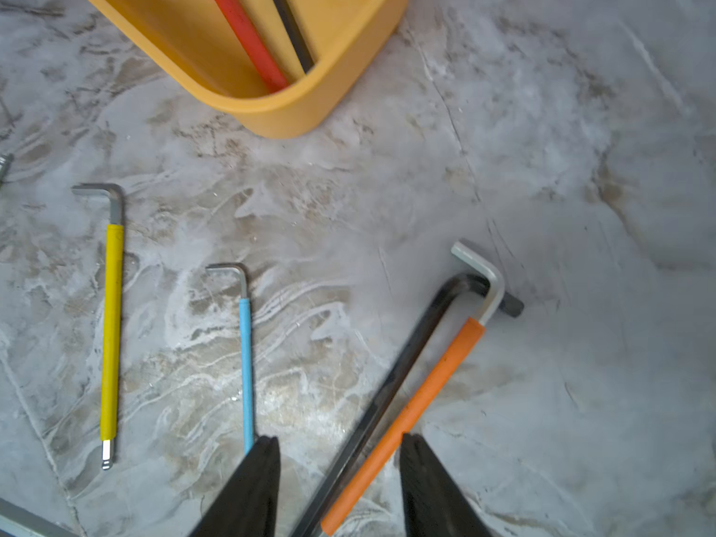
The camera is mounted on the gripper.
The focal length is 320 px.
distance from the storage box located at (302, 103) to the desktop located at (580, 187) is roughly 176 mm
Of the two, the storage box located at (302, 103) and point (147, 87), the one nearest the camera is the storage box located at (302, 103).
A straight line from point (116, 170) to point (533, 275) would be 292 mm long.
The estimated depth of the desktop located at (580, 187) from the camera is 206 mm.
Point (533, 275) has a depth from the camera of 206 mm.
